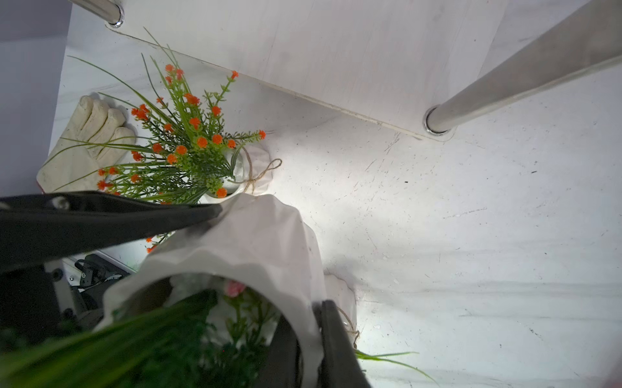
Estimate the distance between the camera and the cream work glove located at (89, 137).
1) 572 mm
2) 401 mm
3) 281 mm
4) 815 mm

2)

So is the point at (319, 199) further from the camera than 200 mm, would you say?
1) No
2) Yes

2)

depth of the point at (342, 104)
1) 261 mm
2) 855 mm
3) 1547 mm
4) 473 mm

1)

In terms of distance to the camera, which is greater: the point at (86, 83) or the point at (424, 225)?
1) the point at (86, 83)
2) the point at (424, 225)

1)

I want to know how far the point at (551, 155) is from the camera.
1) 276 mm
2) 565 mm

1)

